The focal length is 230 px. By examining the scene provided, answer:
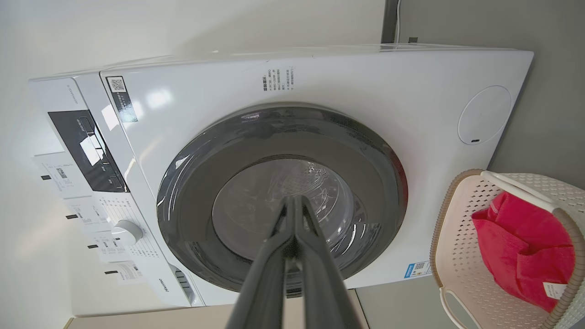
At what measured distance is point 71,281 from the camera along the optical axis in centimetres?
124.7

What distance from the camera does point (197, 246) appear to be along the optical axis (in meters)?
0.48

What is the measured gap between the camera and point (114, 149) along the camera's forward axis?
1.307 ft

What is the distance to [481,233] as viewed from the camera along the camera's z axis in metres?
0.46

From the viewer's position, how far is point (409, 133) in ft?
1.41

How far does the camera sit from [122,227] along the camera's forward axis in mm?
477

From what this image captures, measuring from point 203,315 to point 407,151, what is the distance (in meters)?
1.69

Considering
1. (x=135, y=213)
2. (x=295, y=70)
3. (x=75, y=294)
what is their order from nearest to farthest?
(x=295, y=70)
(x=135, y=213)
(x=75, y=294)

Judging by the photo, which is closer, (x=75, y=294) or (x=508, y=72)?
(x=508, y=72)

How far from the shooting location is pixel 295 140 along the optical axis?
0.37 m

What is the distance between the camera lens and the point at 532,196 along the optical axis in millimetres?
289

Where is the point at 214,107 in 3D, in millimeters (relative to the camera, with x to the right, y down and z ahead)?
(-130, -124, 374)

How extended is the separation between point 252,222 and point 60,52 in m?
0.94

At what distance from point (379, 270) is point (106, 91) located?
713 mm

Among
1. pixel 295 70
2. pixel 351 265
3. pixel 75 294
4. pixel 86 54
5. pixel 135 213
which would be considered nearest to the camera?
pixel 295 70

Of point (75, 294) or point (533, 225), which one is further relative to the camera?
point (75, 294)

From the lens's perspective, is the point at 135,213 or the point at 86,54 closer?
the point at 135,213

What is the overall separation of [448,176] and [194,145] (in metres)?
0.52

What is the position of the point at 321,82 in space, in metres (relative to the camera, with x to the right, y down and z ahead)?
(0.049, -0.163, 0.370)

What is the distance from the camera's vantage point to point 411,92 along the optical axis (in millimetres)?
394

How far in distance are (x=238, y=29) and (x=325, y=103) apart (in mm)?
610

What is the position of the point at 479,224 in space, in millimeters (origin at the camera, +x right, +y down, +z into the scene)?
(392, 90, 461)

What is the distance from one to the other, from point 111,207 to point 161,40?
63.0 cm
